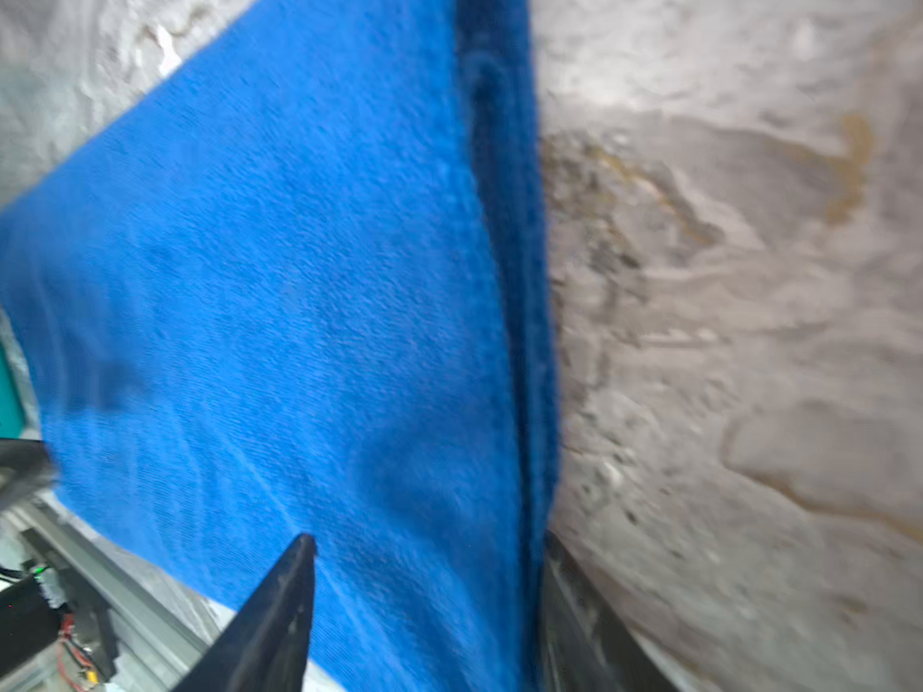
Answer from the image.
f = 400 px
required vertical gripper shift to the blue towel @ (268, 276), wrist frame = Up 51 millimetres
the blue towel @ (268, 276) left/right of gripper = Left
the blue towel @ (268, 276) forward distance from tips along the tool axis = 39 millimetres
